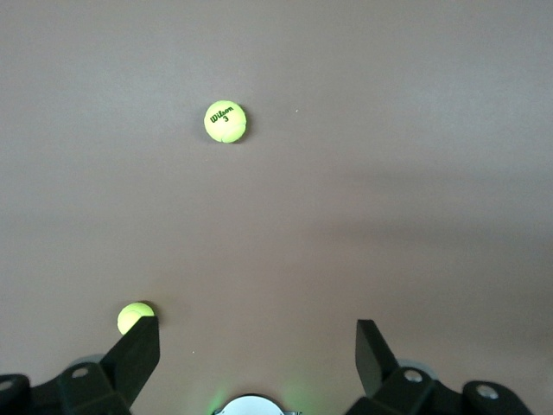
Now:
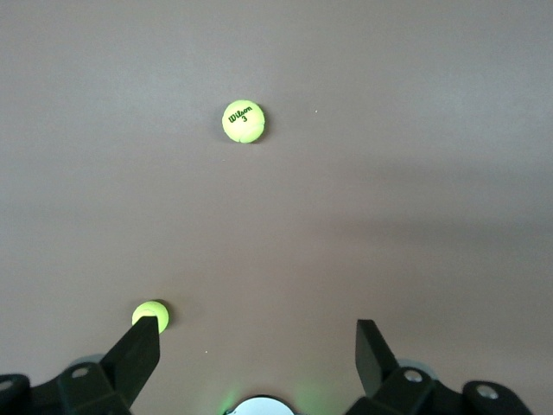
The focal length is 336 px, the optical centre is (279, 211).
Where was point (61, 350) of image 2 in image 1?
[46, 355]
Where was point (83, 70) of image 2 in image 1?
[64, 72]
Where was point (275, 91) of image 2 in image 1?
[256, 91]
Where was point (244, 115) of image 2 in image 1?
[226, 115]
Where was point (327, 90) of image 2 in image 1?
[307, 90]
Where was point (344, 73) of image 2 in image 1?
[323, 73]
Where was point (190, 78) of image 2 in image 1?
[172, 79]
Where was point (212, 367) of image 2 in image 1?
[199, 367]
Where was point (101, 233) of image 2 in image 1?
[85, 236]
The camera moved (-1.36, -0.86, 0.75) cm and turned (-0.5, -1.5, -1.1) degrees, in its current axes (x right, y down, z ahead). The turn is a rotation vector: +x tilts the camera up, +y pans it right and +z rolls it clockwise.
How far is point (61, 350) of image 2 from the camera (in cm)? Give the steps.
Same point in image 1: (46, 355)
Lens distortion: small
With the camera's turn undone = (46, 355) rotated by (0.5, 1.5, 1.1) degrees = (57, 345)
Parallax in y = 345 - 350 = -5 px, too small to triangulate
Depth by eye ~ 71.9 cm
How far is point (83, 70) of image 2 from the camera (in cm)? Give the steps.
Same point in image 1: (64, 72)
Lens distortion: small
With the camera's turn undone = (64, 72) rotated by (0.5, 1.5, 1.1) degrees = (78, 67)
Parallax in x = 78 - 83 = -5 px, too small to triangulate
Depth by eye ~ 57.9 cm
